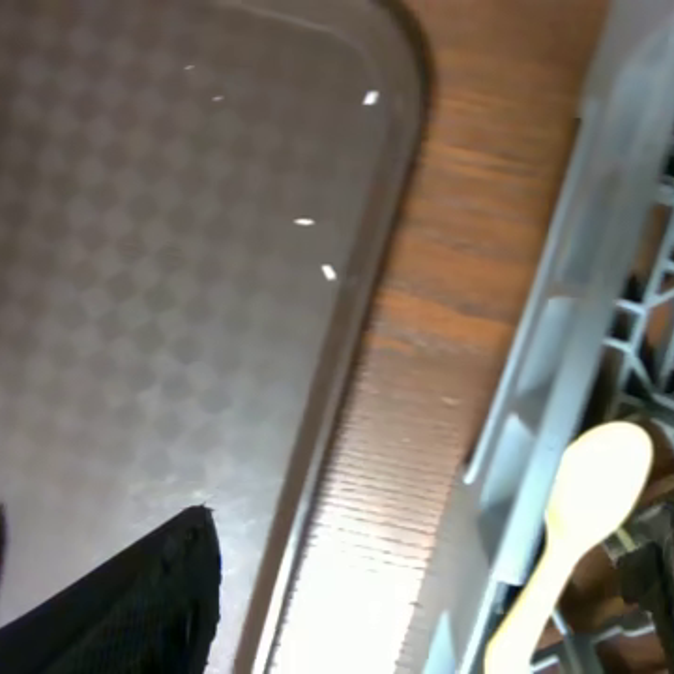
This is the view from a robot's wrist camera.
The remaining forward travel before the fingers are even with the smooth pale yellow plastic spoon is 10.8 centimeters.
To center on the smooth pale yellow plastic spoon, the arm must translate right.
